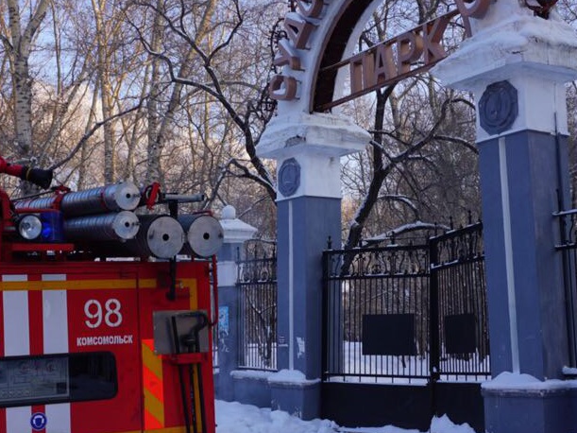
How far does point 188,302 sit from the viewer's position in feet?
19.6

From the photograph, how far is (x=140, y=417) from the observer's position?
5671 millimetres

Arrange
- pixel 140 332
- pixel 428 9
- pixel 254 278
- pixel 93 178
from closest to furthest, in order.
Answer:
pixel 140 332 → pixel 254 278 → pixel 428 9 → pixel 93 178

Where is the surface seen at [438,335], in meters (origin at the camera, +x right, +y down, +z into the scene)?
(1.84, 1.46, 11.03)

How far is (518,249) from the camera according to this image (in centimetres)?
958

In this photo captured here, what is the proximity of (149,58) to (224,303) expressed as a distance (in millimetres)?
12761

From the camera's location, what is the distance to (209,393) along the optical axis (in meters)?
5.97

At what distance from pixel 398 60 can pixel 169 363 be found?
23.6ft

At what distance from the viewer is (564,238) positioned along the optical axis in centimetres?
956

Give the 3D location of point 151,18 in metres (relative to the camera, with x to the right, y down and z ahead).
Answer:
(-3.82, -5.51, 24.63)

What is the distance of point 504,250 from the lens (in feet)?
31.9

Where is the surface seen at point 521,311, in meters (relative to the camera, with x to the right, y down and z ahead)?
(2.45, 1.00, 9.50)

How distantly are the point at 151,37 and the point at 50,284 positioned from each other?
1955 cm

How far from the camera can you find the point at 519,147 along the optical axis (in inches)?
381

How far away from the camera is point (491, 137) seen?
10030 mm

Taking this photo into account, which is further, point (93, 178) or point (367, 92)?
point (93, 178)

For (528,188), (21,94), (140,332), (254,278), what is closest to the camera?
(140,332)

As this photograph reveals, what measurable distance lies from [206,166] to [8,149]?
6228 mm

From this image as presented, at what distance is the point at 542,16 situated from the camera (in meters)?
10.1

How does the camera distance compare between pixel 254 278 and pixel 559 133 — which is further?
pixel 254 278

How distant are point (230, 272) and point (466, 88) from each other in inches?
224

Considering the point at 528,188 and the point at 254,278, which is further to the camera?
the point at 254,278

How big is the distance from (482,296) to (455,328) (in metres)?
0.51
